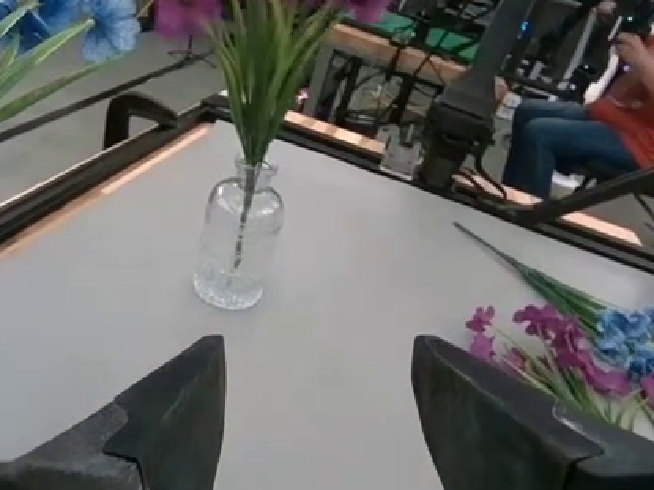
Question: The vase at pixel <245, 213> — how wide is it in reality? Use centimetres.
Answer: About 6.0 centimetres.

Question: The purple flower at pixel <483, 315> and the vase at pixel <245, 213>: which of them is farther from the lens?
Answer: The purple flower.

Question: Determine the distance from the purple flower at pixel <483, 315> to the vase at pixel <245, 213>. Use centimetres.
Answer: About 27.0 centimetres.

